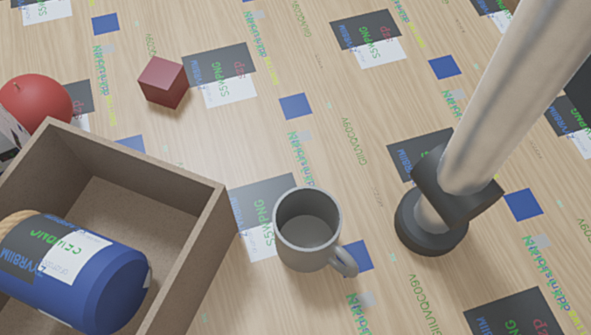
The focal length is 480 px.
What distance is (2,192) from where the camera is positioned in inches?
17.99

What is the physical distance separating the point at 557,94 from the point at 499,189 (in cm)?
15.4

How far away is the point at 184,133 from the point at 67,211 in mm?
166

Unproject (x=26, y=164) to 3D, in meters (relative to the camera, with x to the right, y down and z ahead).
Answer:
(-0.265, -0.003, 0.475)

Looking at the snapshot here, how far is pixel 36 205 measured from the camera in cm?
50.9

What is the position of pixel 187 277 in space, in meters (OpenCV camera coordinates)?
(-0.101, 0.103, 0.443)

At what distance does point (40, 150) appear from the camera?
1.597ft

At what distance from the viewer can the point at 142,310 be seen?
513mm

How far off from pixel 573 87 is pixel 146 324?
49.60 inches

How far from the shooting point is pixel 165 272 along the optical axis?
53.2 cm

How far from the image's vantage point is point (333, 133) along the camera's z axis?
24.43 inches

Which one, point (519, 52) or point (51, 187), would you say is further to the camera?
point (51, 187)

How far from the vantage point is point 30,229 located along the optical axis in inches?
16.03

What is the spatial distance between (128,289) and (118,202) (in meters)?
0.190

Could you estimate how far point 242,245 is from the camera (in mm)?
550

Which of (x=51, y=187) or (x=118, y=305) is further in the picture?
(x=51, y=187)
